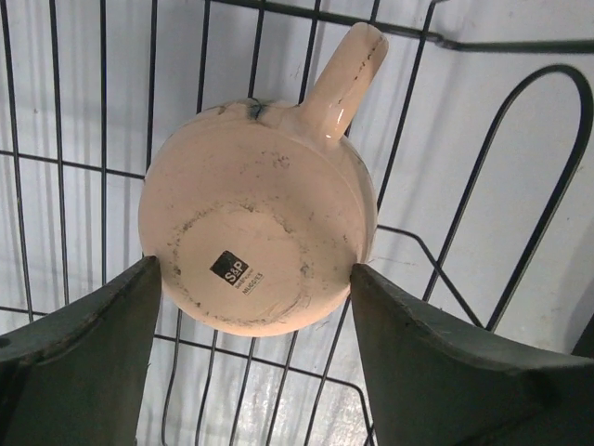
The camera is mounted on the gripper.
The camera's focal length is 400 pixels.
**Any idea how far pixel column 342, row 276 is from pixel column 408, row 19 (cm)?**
14.6 centimeters

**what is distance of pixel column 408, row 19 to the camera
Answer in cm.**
20.8 centimeters

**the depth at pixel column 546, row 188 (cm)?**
24.2 centimeters

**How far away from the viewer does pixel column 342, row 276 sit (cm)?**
13.9 centimeters

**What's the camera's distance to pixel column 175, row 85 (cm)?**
22.2 centimeters

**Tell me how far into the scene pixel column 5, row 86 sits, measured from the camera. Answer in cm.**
22.3 centimeters

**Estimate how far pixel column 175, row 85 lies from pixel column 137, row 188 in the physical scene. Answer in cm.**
7.0 centimeters

